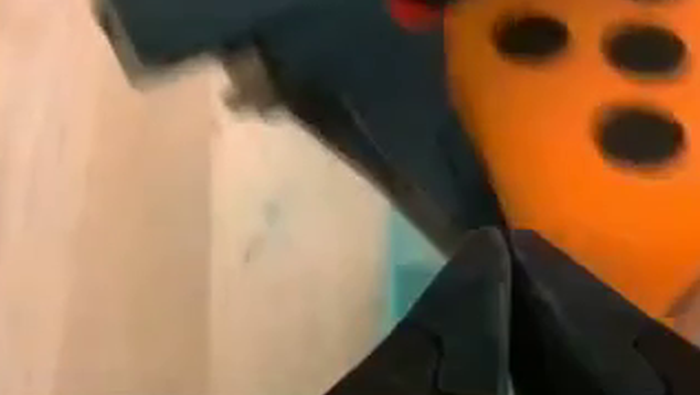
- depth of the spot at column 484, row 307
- about 3.0 in
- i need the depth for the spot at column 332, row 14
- about 4.9 in
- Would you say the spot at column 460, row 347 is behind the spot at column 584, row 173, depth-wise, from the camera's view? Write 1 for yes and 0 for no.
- 0
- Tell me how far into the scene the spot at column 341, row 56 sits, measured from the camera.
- about 5.0 in
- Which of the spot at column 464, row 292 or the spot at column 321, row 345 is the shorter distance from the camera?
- the spot at column 464, row 292
